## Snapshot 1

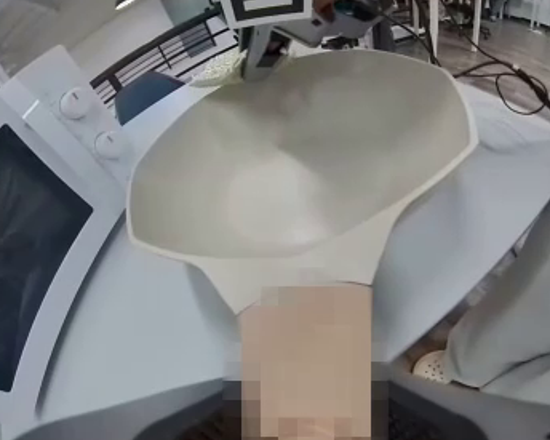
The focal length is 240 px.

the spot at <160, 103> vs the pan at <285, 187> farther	the spot at <160, 103>
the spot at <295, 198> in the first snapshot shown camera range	0.253 meters
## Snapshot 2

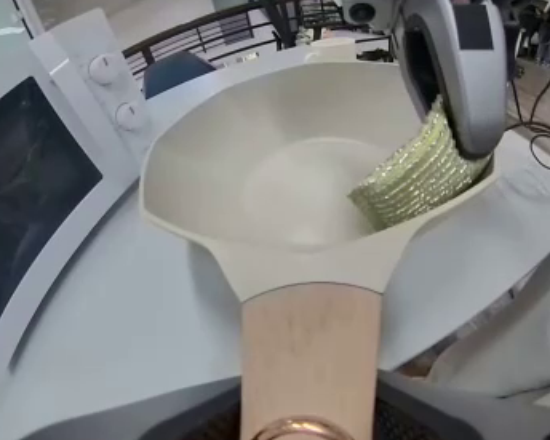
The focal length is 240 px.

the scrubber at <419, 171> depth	0.106 meters
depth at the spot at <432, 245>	0.192 meters
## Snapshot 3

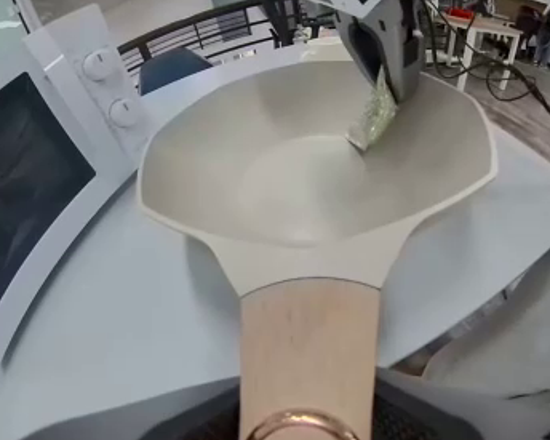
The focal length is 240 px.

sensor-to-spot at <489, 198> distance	0.212 meters
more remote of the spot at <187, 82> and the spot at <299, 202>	the spot at <187, 82>
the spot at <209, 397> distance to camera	0.074 meters
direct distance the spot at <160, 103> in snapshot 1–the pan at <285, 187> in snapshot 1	0.734 meters
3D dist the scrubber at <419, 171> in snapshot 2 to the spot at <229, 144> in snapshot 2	0.235 meters
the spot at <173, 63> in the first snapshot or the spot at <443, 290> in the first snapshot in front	the spot at <443, 290> in the first snapshot
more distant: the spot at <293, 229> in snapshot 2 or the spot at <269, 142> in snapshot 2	the spot at <269, 142> in snapshot 2
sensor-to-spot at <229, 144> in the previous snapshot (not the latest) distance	0.293 meters
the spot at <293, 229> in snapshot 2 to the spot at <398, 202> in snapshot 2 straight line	0.123 meters
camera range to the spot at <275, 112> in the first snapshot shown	0.306 meters
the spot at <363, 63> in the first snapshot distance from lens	0.236 meters
